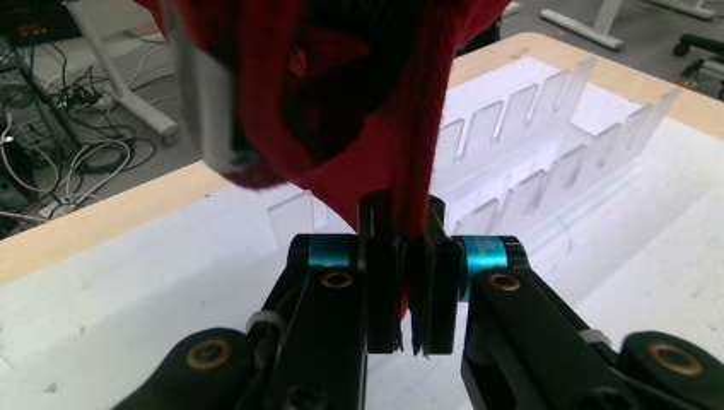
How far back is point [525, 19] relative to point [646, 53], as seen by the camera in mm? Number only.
342

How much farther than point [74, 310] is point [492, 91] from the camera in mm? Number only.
171

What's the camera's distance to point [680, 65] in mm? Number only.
1707

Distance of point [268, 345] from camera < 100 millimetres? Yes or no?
yes

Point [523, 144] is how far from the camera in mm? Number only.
320

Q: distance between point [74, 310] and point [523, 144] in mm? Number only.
352

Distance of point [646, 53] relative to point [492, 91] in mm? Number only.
1963

